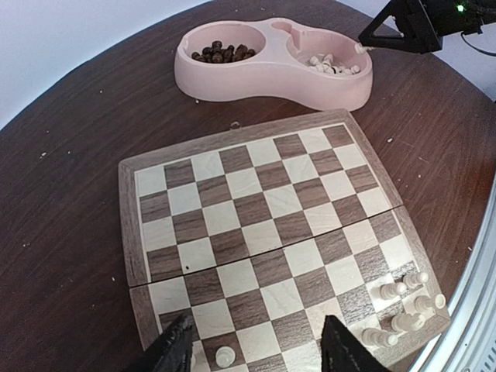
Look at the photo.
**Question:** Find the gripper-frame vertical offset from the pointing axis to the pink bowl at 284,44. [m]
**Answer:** The gripper should go 0.146 m up.

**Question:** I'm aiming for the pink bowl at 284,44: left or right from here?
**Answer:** Right!

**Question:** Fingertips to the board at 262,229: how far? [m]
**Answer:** 0.146 m from the fingertips.

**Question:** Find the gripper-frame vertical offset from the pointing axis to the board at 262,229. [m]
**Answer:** Shift 0.040 m down.

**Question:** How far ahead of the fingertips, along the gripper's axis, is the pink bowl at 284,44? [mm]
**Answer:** About 327 mm.

